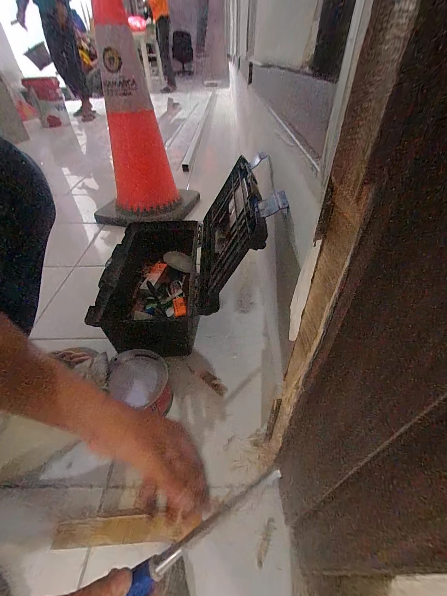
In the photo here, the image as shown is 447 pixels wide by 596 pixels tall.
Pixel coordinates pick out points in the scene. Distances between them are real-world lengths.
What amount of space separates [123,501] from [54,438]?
171 millimetres

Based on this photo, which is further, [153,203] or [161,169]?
[153,203]

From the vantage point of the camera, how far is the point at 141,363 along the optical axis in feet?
1.659

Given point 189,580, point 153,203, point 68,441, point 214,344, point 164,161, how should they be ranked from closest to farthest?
point 189,580
point 68,441
point 214,344
point 164,161
point 153,203

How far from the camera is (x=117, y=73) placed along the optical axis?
2.524ft

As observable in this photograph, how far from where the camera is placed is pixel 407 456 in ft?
1.195

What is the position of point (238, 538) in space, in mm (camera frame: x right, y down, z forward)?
(20, 335, 366)

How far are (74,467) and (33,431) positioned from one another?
10.5 centimetres

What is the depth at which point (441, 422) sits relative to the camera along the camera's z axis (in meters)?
0.341

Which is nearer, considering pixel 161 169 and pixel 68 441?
pixel 68 441

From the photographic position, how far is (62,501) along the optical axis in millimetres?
401

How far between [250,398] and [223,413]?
60 mm

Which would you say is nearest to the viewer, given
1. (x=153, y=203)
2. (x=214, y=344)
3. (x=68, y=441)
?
(x=68, y=441)

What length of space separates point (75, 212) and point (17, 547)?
105.4 centimetres

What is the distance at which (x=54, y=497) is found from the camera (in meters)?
0.405

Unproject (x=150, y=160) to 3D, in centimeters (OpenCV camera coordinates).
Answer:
(-27.5, -52.3, 99.4)

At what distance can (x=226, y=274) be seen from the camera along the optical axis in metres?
0.453

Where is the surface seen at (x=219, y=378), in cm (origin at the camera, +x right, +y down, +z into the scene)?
(-0.9, 16.8, 54.9)

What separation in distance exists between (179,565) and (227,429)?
7.41 inches

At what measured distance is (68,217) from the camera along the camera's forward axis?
1077mm

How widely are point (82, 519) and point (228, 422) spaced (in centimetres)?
25.7

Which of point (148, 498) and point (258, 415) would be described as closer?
point (148, 498)

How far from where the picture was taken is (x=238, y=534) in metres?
0.368
